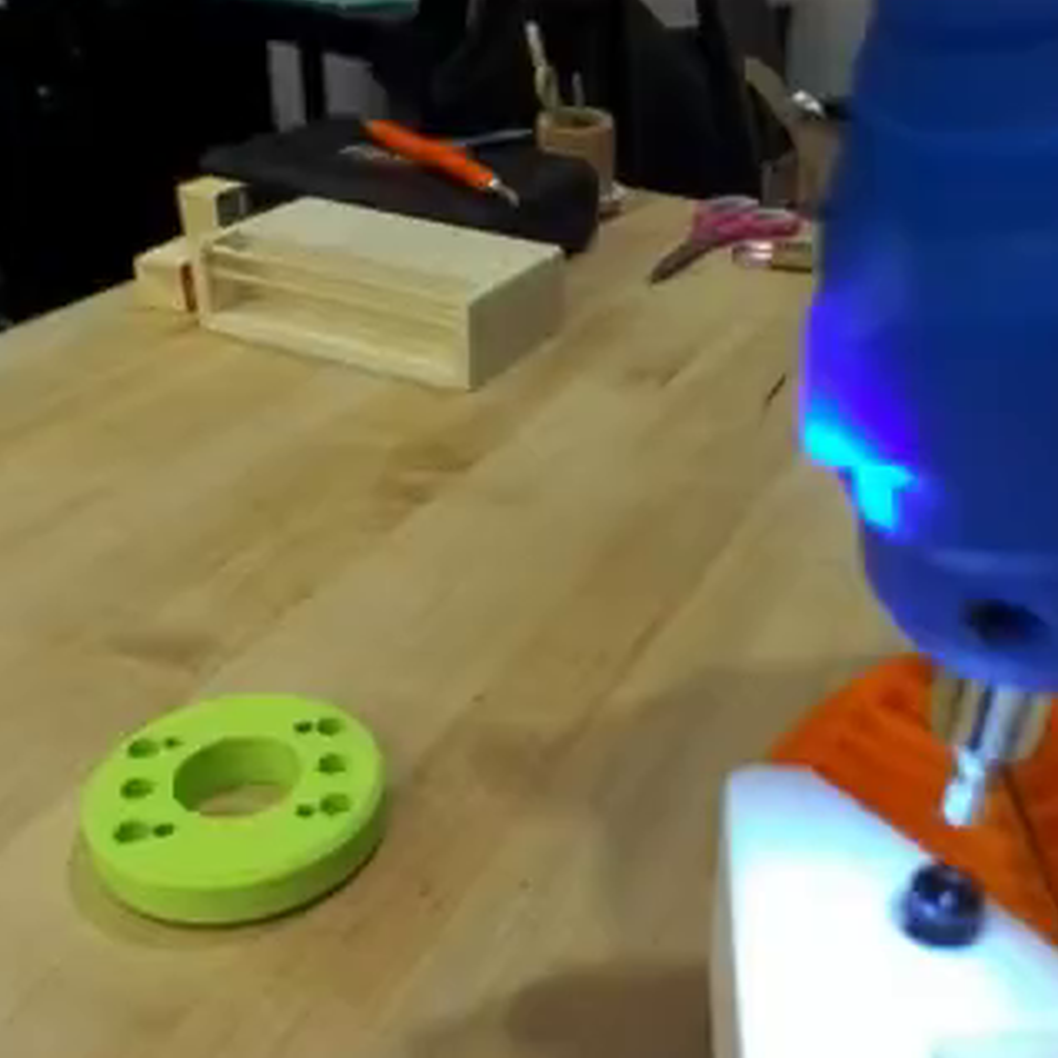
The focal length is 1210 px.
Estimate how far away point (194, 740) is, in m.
0.386
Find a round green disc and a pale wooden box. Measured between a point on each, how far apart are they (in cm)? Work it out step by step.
Round green disc: at (231, 806), depth ≈ 38.5 cm
Pale wooden box: at (387, 291), depth ≈ 67.2 cm
Difference across the image ≈ 23.7 cm
Depth difference = 67.2 − 38.5 = 28.7 cm
Straight-line distance = √(difference across the image² + depth difference²) = √(23.7² + 28.7²) = 37.2 cm
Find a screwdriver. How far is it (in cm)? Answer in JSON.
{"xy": [424, 151], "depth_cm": 81.4}
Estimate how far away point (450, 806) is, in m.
0.398
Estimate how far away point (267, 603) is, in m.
0.487
